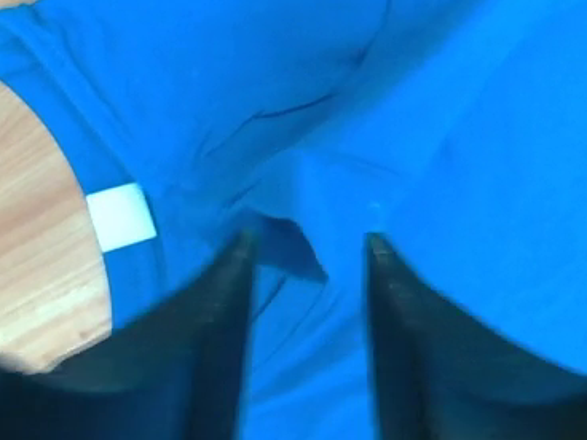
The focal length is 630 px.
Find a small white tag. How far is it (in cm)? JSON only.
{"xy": [120, 214], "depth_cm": 27.5}
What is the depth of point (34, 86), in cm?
27.3
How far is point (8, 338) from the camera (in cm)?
27.1
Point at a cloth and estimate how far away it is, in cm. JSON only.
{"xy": [528, 62], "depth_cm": 29.0}
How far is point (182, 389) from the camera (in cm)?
6.5
